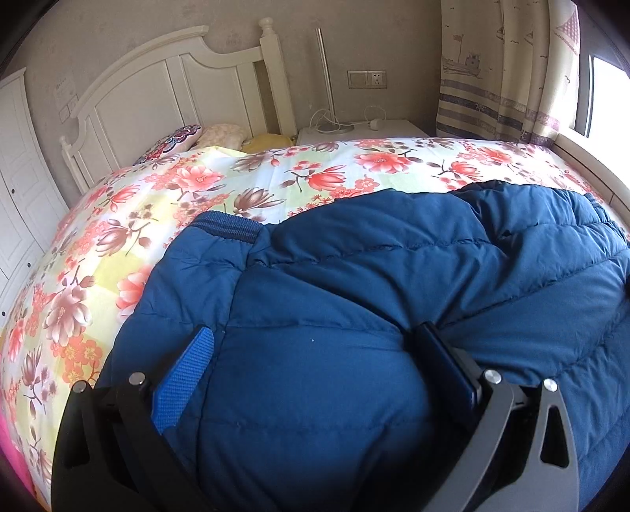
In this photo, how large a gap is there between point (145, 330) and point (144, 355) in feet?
0.05

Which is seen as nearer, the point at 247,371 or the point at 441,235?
the point at 247,371

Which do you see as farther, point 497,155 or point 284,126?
point 284,126

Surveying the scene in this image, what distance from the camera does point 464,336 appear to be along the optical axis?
0.09 meters

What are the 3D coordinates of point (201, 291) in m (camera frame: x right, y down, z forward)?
(-0.059, 0.017, 0.118)

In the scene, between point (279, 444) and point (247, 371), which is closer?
point (279, 444)

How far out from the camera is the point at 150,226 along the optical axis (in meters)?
0.25

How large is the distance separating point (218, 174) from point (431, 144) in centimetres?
36.1

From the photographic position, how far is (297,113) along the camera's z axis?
922 millimetres

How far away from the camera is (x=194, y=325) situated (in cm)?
10.4

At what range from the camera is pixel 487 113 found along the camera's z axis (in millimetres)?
552

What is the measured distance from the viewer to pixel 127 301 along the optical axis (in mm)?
189

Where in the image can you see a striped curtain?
(492, 71)

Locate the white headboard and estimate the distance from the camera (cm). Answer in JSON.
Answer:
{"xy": [165, 91], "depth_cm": 75.0}

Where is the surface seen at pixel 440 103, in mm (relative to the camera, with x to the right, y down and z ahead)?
(469, -573, 667)

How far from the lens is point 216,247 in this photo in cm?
15.0

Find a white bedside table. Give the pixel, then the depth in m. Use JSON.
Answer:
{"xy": [358, 132], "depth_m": 0.816}

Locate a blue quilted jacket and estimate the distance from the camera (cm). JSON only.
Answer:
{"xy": [354, 315], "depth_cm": 10.5}

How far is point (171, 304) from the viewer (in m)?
0.11

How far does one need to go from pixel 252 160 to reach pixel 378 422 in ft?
1.31

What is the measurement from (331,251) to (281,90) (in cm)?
98.5

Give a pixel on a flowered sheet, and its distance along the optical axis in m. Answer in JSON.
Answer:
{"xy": [165, 205], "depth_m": 0.283}
